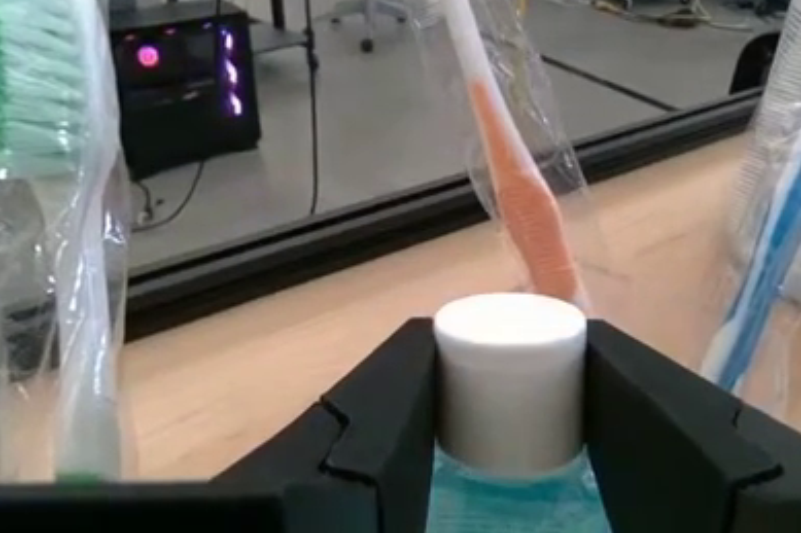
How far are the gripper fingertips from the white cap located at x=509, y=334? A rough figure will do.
15 mm.
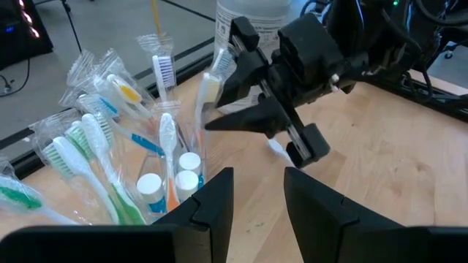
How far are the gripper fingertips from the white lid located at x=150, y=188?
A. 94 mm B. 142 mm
B
